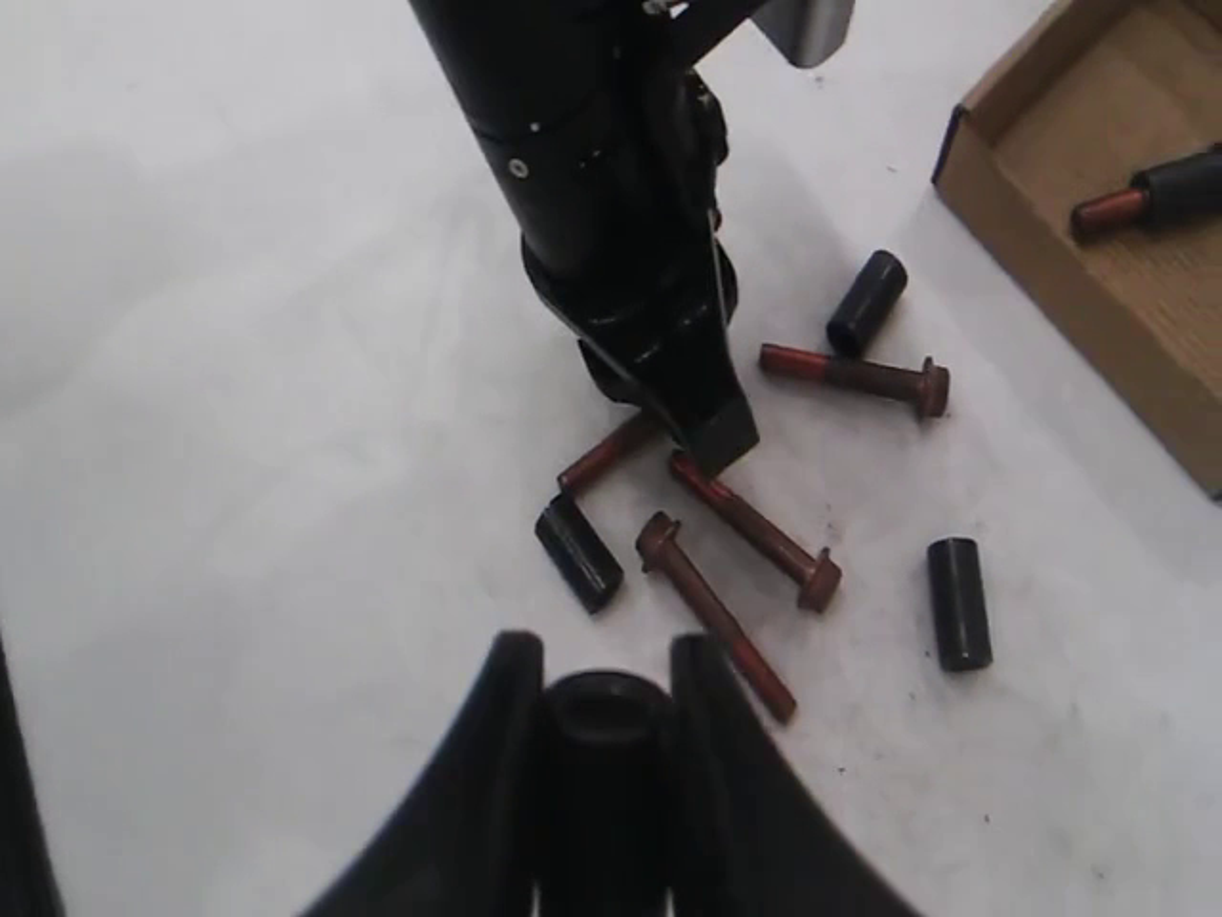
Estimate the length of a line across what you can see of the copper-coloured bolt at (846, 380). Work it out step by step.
True size ≈ 5.5 cm
Edges: (781, 375), (947, 389)
Size in pixels = sqrt((947 - 781)^2 + (389 - 375)^2) = 167 px
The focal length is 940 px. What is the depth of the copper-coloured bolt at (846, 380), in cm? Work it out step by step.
Distance from the camera = focal length * true size / size in pixels = 940 * 5.5 / 167 = 31.0 cm
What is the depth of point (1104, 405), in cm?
31.6
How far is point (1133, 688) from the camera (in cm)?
28.3
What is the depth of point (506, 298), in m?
0.359
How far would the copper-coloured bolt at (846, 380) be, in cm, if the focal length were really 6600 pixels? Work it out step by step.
Distance from the camera = focal length * true size / size in pixels = 6600 * 5.5 / 167 = 217.4 cm
